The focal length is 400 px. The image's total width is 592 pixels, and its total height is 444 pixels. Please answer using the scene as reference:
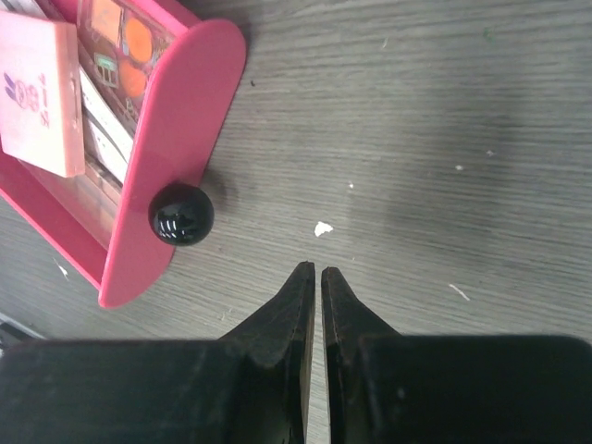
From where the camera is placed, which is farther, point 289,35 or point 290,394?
point 289,35

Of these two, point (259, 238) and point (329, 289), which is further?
point (259, 238)

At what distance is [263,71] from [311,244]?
0.263 feet

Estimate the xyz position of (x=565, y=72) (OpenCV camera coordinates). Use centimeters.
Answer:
(8.0, -4.4, 11.2)

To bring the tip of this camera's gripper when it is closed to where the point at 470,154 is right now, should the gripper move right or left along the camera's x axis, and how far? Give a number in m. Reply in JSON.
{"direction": "right", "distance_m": 0.053}

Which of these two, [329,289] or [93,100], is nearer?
[329,289]

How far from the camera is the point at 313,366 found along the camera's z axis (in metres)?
0.221

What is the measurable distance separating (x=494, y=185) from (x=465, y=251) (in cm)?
2.8

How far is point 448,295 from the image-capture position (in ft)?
0.522

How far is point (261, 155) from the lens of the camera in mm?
190

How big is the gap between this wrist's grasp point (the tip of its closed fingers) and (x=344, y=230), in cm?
3.5

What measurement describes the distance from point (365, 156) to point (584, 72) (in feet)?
0.250

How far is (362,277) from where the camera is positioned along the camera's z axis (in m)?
0.181

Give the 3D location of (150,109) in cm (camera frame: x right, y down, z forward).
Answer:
(-5.2, -4.1, 14.9)

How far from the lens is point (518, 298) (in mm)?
143

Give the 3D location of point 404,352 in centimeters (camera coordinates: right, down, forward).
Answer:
(0.9, 1.1, 3.3)

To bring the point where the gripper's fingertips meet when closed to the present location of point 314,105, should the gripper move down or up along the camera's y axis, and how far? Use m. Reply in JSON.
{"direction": "up", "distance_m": 0.067}

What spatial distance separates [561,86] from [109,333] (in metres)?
0.367

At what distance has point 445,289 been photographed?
6.27 inches

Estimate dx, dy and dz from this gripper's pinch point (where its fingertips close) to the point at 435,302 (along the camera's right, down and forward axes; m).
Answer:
(0.051, 0.014, 0.015)

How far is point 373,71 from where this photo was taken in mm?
146

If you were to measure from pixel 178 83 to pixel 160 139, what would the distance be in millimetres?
25

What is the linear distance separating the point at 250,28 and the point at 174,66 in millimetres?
44

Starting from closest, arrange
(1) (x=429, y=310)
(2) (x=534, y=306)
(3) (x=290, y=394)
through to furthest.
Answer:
1. (3) (x=290, y=394)
2. (2) (x=534, y=306)
3. (1) (x=429, y=310)

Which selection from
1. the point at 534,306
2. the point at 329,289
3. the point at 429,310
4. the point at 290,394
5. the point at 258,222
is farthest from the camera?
the point at 258,222

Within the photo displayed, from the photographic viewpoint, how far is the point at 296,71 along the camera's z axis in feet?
0.537

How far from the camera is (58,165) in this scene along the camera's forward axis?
8.45 inches
